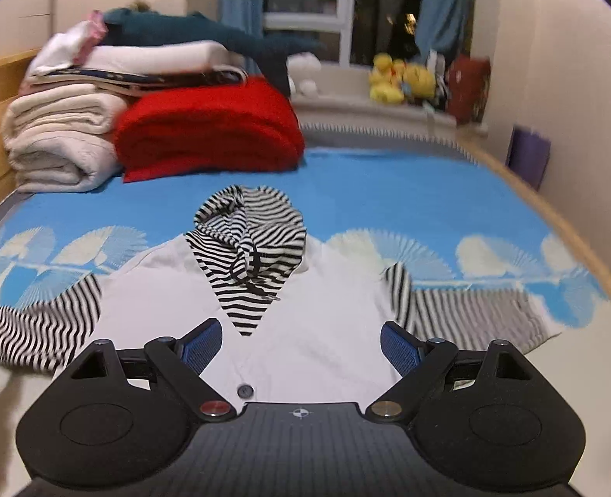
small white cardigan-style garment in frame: Yes.
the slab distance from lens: Not found.
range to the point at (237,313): 415mm.
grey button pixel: (245,390)
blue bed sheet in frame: Yes.
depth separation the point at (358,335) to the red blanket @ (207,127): 288mm.
